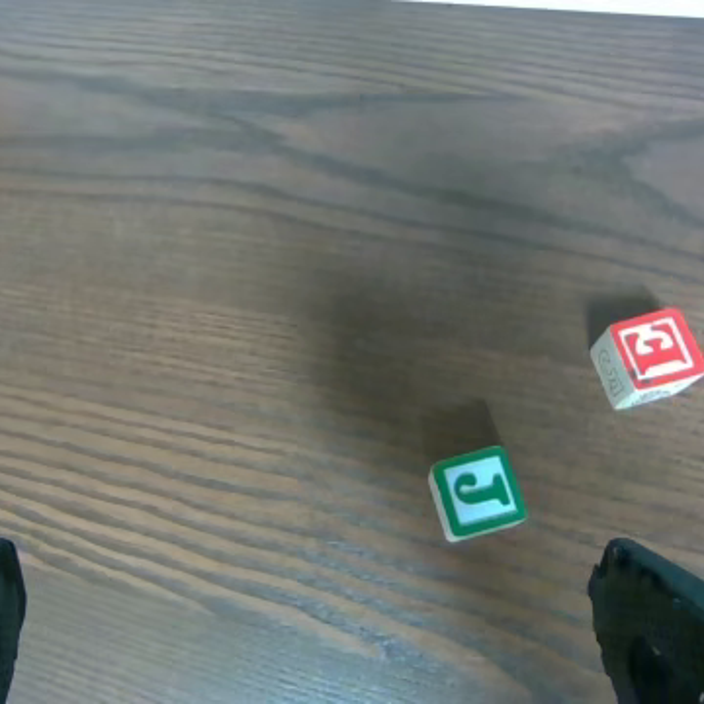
Operator: Would a robot that believes the green block at (x=474, y=482) is further left than the red-lettered block at (x=646, y=352) in this view be mistaken?
Robot: no
Operator: Splitting the image down the middle, would the left piece hold more or less of the red-lettered block at (x=646, y=352) than the right piece?
Robot: less
Operator: If this photo were rotated 90 degrees clockwise, would the green block at (x=474, y=482) end up nearer the top or bottom?
Robot: bottom
